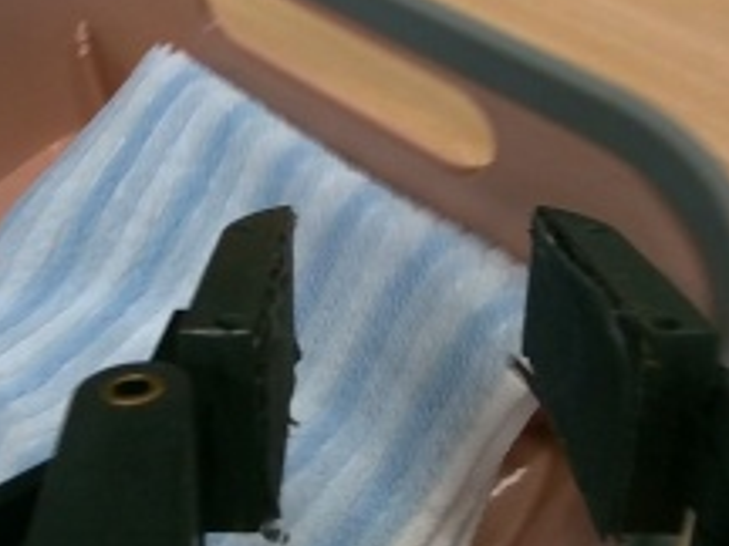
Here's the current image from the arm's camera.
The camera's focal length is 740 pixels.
How far does the spot at 690,116 sit from the spot at 231,493? I need it in millimetres.
Answer: Approx. 223 mm
Find the depth of the spot at 136,288. I need it in millimetres.
Answer: Approx. 171 mm
Give the depth of the spot at 285,106 relative to the camera. I need it in millimetres.
Answer: Approx. 178 mm
Please compute the straight-line distance between the spot at 416,123 and the spot at 285,106. I need it in millimetres.
Answer: Approx. 71 mm
Relative to the camera, is the spot at 690,116 nearer than the spot at 79,446?
Answer: No
How far back is the spot at 416,123 relative to the spot at 278,537, as seen by the camera? I need it in millimetres.
Answer: Approx. 92 mm
Report the depth value at the spot at 231,493. I need it in millimetres.
Answer: Approx. 76 mm
